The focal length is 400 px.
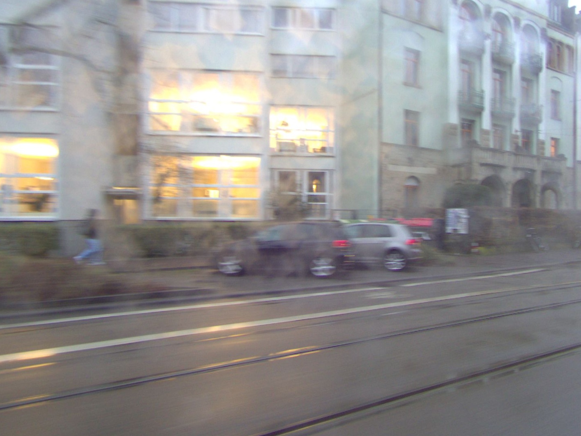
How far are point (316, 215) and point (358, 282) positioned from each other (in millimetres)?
14440

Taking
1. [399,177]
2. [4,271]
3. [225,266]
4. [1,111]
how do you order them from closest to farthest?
[4,271], [225,266], [1,111], [399,177]

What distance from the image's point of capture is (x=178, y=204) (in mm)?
18432

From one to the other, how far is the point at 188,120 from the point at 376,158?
9.95 m

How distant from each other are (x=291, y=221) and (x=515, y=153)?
15811 mm

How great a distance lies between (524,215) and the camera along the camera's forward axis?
1825 centimetres

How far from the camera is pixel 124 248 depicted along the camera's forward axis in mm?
14423

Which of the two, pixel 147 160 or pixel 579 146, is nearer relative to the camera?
pixel 147 160

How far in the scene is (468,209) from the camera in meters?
16.8

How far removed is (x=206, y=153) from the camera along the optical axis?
728 inches

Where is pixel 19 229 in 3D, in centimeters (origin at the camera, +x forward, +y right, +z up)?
(1269, -846, -34)

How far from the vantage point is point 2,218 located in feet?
46.6

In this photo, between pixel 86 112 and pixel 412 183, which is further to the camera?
pixel 412 183

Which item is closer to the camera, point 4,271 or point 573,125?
point 4,271

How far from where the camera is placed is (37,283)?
7.23 metres

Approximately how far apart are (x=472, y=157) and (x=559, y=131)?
1351cm

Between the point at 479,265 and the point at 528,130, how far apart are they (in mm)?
19979

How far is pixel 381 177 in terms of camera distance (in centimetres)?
2171

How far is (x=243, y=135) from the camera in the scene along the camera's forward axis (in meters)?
18.5

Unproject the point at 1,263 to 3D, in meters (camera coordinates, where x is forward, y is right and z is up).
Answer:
(7.90, -5.60, -0.84)

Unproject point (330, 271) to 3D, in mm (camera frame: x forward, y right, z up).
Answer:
(10376, 1030, -1320)

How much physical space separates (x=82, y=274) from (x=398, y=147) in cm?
1835

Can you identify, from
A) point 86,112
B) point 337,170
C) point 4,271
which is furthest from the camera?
point 337,170
